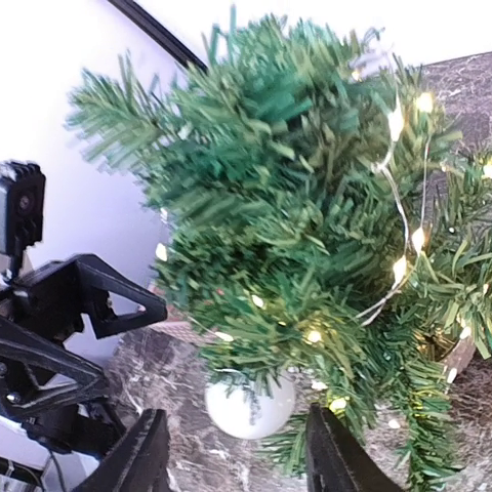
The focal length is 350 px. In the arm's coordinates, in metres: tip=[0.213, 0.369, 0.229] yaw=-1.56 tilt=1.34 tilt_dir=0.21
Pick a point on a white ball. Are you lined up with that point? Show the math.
White ball: pixel (246, 417)
Where the gripper would land, going straight down: (421, 470)
Error right in the picture ~ -0.045 m
Error up in the picture ~ 0.027 m
Picture right, in the arm's axes = (cos(yaw), sin(yaw)) = (cos(-1.56), sin(-1.56)) = (0.011, -1.000)
Picture up, in the arm's axes = (-sin(yaw), cos(yaw)) = (1.000, 0.011)
Move = error right * picture right + error up * picture up = -0.045 * (0.011, -1.000) + 0.027 * (1.000, 0.011) = (0.027, 0.045) m
New position = tip + move = (0.213, 0.369) + (0.027, 0.045) = (0.240, 0.414) m
Length of the move = sqrt(0.027**2 + 0.045**2) = 0.052 m
Lined up (within 0.02 m)? 0.052 >= 0.02, so no
